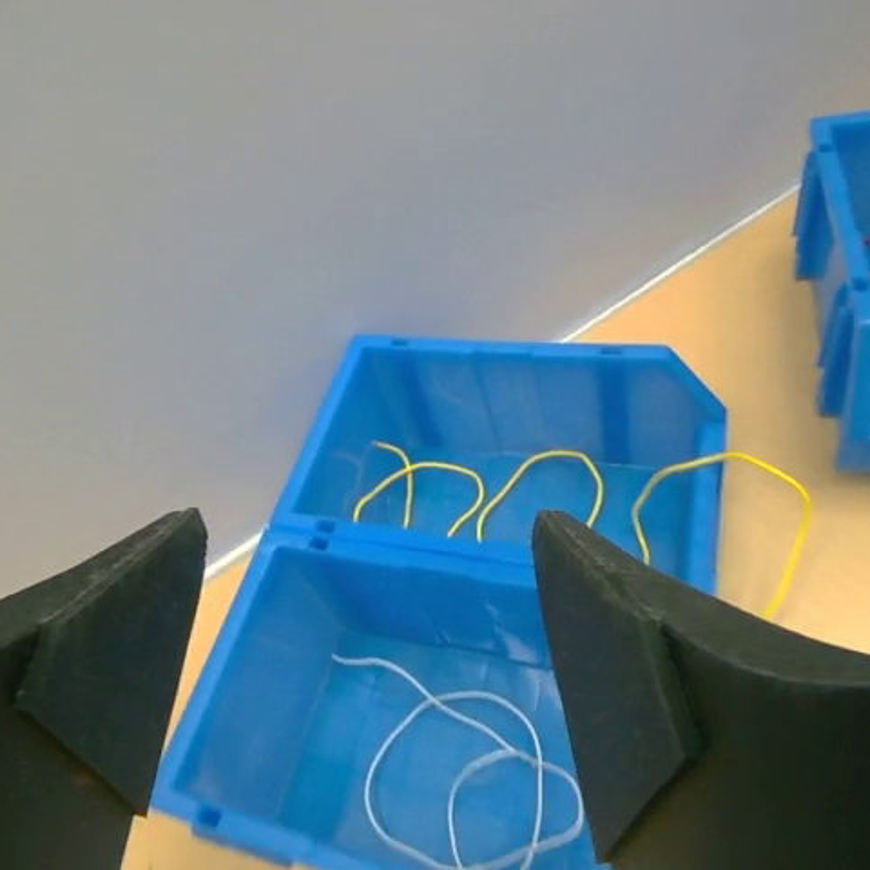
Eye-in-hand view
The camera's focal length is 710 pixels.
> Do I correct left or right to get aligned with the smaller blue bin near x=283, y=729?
left
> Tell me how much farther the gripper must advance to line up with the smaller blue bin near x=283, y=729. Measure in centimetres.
4.9
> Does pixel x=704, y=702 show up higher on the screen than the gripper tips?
no
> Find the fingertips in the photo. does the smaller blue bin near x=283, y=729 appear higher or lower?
lower
